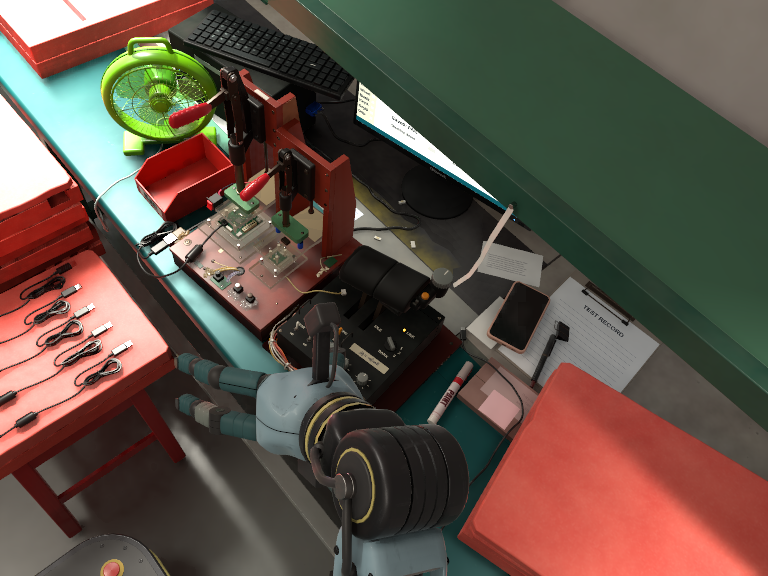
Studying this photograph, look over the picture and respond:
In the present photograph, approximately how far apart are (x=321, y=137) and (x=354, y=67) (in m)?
0.486

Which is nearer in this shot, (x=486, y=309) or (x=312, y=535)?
(x=486, y=309)

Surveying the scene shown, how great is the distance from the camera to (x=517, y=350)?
47.17 inches

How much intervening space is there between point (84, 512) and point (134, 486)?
131mm

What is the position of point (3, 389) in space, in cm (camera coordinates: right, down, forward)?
(-73.5, 19.6, 127.3)

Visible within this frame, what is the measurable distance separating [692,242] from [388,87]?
1.507ft

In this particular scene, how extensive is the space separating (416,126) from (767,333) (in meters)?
0.519

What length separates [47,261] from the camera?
1.462 meters

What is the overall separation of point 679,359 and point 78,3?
148.8 centimetres

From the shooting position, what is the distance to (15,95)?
4.693 feet

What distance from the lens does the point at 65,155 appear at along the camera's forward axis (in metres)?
1.353

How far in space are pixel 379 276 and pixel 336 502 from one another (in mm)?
703

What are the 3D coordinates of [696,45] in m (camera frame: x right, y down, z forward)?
(0.459, -0.356, 0.967)

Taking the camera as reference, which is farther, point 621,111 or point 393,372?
point 393,372

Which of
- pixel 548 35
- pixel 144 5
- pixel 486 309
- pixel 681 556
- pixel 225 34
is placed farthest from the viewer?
pixel 144 5

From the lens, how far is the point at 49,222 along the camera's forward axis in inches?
53.11

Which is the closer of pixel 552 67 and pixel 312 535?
pixel 552 67

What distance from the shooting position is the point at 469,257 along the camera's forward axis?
4.327ft

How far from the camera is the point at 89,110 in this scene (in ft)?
4.686

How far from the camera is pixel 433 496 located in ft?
1.293

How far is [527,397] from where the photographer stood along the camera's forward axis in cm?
114.5

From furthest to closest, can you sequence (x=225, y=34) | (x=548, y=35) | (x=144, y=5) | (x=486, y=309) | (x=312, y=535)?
1. (x=312, y=535)
2. (x=144, y=5)
3. (x=225, y=34)
4. (x=486, y=309)
5. (x=548, y=35)

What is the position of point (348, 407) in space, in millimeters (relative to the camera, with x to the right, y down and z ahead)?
(-25, 84, 463)
